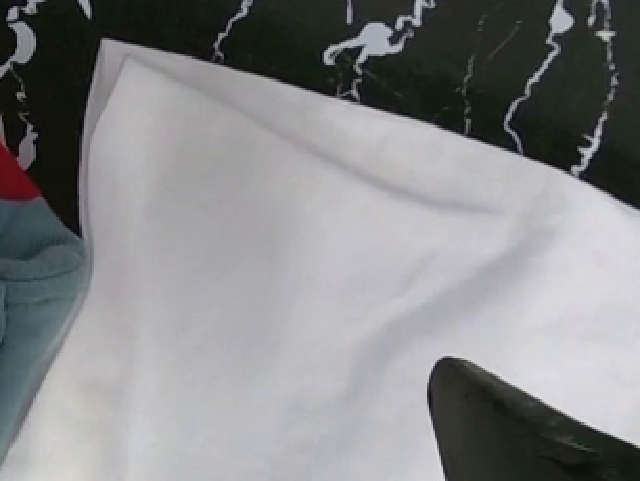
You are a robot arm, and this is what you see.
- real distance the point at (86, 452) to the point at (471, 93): 14.5 centimeters
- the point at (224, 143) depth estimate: 21.4 centimeters
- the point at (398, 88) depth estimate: 22.9 centimeters
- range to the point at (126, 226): 20.7 centimeters
